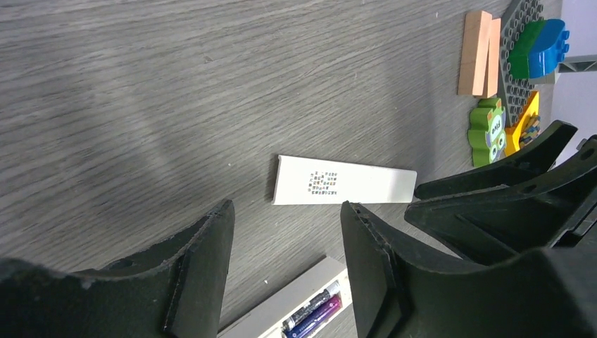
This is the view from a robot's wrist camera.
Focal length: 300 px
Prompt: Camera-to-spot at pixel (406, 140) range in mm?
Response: about 256 mm

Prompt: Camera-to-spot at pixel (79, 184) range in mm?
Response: about 118 mm

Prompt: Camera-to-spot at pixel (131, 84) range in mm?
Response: about 124 mm

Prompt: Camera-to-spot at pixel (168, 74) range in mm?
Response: about 132 mm

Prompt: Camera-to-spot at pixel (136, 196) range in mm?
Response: about 132 mm

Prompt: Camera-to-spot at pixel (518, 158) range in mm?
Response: about 232 mm

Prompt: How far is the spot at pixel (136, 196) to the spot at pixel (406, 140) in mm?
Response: about 207 mm

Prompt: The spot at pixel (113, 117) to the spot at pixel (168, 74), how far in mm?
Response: about 29 mm

